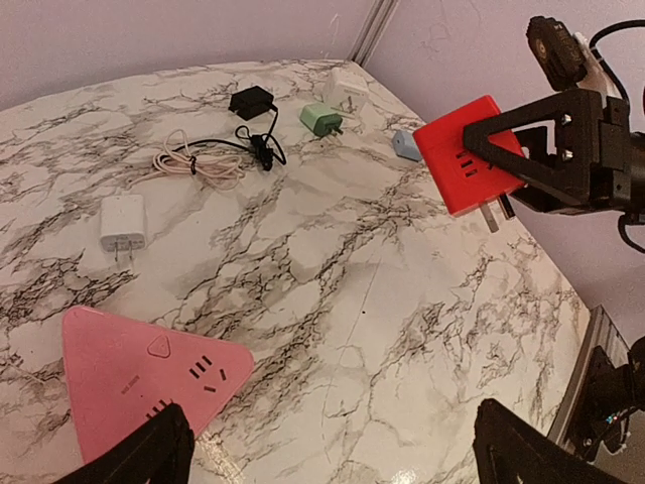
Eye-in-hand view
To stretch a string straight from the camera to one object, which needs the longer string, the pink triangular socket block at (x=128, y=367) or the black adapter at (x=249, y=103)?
The black adapter.
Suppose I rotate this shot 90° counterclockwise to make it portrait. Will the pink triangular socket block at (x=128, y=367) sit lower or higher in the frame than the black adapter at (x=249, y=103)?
Lower.
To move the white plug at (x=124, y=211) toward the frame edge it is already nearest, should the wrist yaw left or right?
Right.
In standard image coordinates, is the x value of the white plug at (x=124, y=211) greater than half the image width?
No.
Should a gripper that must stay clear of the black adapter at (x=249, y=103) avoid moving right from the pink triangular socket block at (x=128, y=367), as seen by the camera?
Yes.
